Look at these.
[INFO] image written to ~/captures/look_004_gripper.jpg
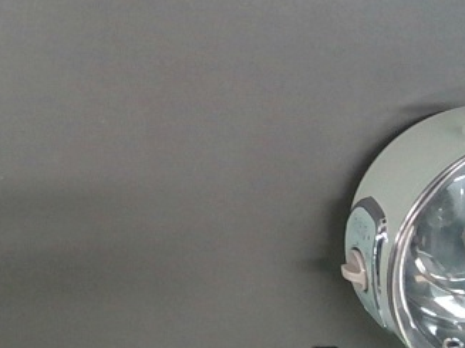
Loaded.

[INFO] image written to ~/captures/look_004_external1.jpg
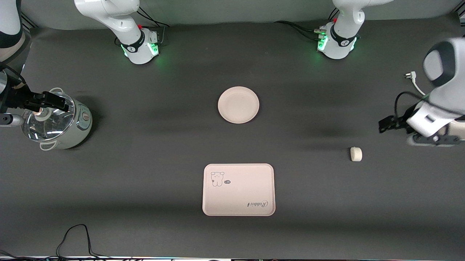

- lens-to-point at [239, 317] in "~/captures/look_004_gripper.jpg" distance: 0.613 m
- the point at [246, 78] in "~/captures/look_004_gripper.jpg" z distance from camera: 0.548 m
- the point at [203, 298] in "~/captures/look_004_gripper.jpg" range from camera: 0.604 m
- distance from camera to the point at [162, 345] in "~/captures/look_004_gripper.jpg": 0.615 m
